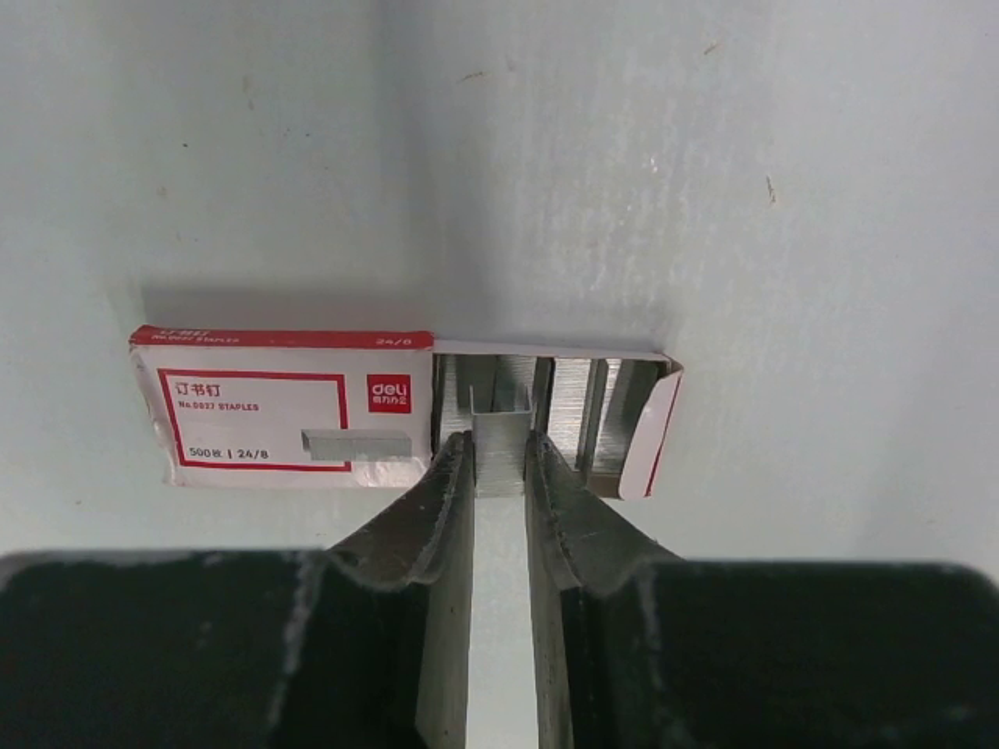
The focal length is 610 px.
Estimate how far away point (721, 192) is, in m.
0.13
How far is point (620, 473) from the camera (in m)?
0.16
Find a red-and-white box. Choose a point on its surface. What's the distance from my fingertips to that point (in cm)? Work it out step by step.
Where the fingertips would meet: at (501, 448), depth ≈ 14.9 cm
Red-and-white box: at (303, 409), depth ≈ 13.8 cm
Ahead = object depth − fingertip depth = 13.8 − 14.9 = -1.1 cm
Right of the fingertips ≈ -4.5 cm
Down from the fingertips ≈ -1.0 cm
Total distance = √(ahead² + right² + down²) = √((-1.1)² + (-4.5)² + (-1.0)²) = 4.7 cm
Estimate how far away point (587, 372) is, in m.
0.14
